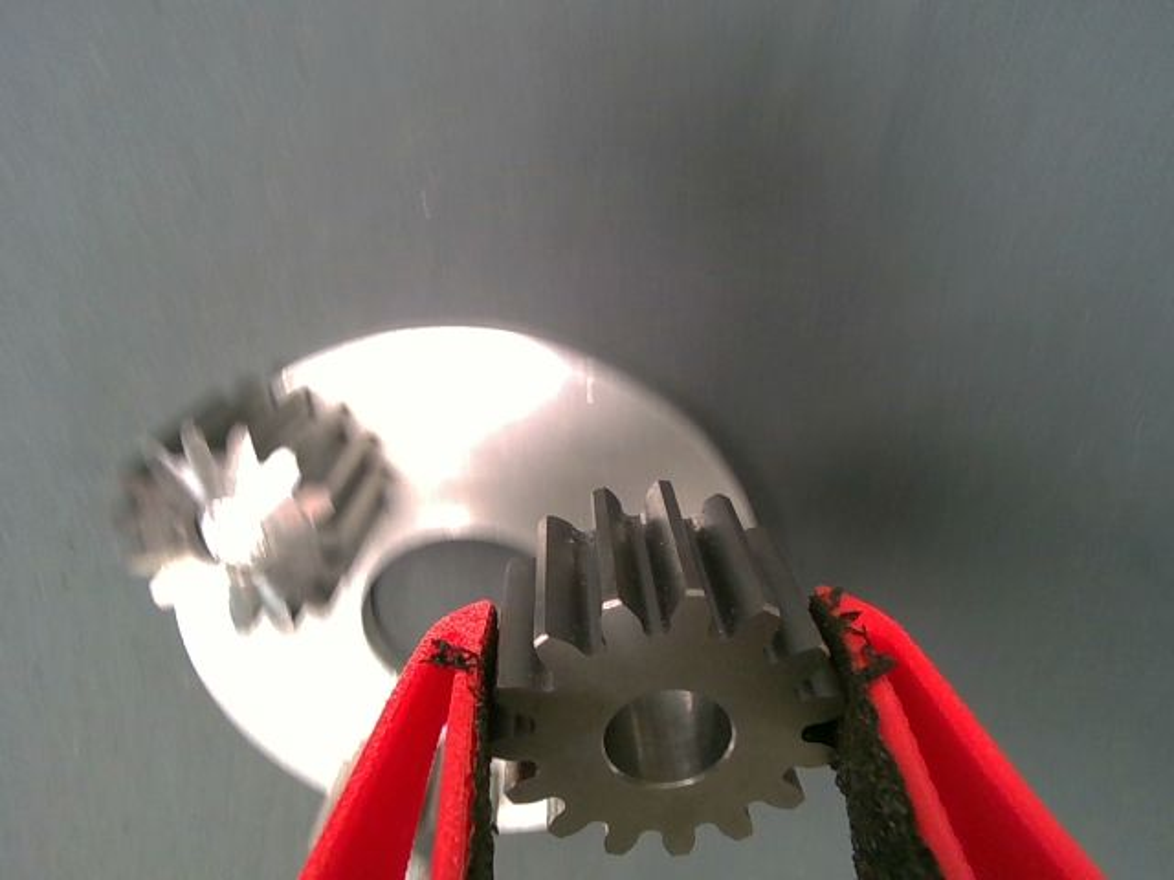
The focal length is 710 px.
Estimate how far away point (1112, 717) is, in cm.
18.5
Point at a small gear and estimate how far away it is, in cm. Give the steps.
Pixel: (666, 679)
Opposite edges: (500, 659), (834, 678)
Size in the image = √((834 - 500)² + (678 - 659)²) = 335 px
Real size ≈ 3.9 cm
Distance from the camera = focal length · real size / size in the image = 710 · 3.9 / 335 = 8.3 cm
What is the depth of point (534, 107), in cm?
13.2
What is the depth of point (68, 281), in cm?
13.8
